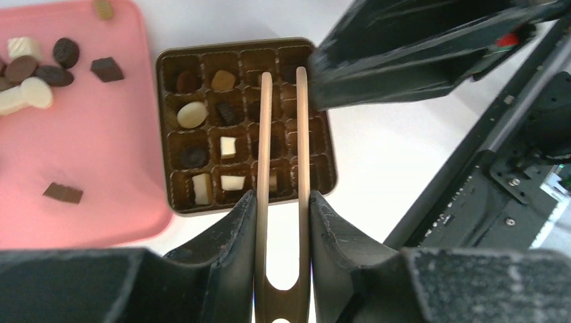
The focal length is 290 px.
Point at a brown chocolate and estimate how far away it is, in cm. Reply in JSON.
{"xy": [106, 68], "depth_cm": 33.7}
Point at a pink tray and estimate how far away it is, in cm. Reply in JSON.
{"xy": [82, 145], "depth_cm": 34.6}
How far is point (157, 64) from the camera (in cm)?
31.2
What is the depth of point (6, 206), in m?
0.329
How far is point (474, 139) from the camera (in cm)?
39.9
